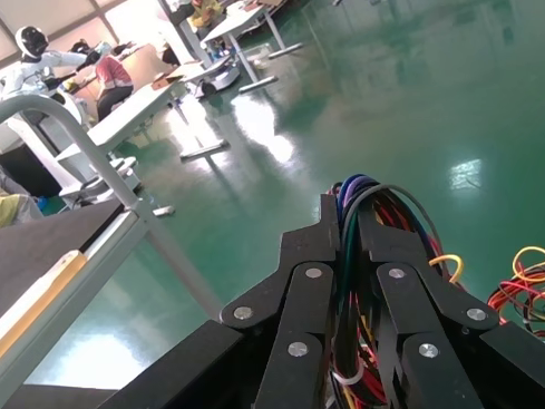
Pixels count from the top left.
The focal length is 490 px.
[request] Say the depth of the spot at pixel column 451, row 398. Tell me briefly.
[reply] The estimated depth of the spot at pixel column 451, row 398 from the camera is 0.08m.
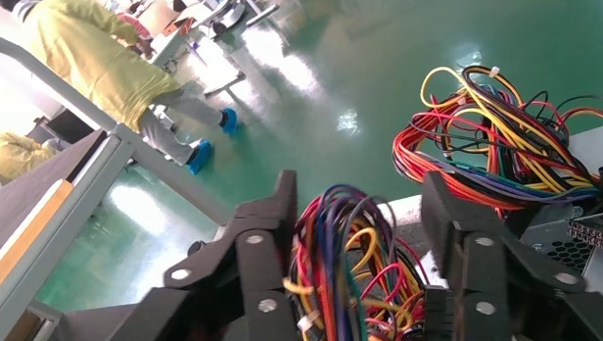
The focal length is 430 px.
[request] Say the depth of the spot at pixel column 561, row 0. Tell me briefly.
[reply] The estimated depth of the spot at pixel column 561, row 0 from the camera is 2.03m.
